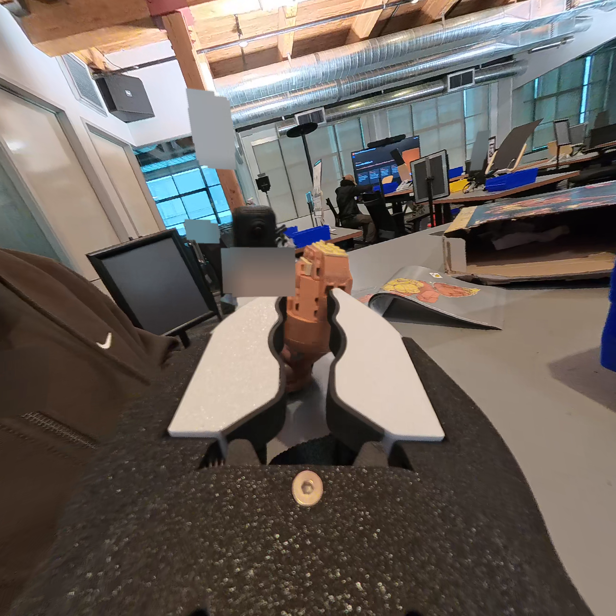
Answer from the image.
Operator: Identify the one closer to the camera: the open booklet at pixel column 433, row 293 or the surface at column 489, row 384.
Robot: The surface at column 489, row 384.
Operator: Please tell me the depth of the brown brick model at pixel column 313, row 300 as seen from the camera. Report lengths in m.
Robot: 0.155 meters.
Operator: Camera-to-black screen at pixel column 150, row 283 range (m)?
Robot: 0.793 meters.
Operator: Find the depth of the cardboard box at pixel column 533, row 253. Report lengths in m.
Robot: 0.467 meters.
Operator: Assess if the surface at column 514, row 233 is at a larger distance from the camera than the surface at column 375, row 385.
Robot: Yes.
